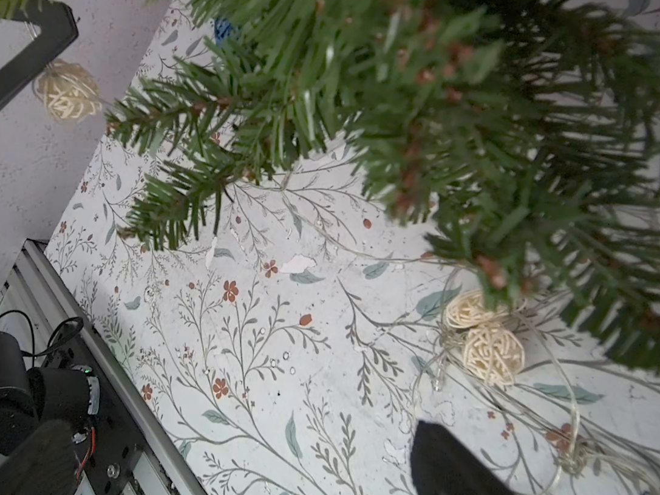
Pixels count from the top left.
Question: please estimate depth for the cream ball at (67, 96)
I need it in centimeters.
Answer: About 17.9 centimeters from the camera.

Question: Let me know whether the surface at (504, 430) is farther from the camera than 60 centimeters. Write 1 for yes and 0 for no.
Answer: 0

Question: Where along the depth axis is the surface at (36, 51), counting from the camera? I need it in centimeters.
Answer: Its depth is about 16.2 centimeters.

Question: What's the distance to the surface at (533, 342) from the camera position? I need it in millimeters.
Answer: 267 millimeters.

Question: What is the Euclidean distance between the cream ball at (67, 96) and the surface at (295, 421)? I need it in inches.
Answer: roughly 10.1 inches

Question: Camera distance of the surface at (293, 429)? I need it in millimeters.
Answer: 313 millimeters.

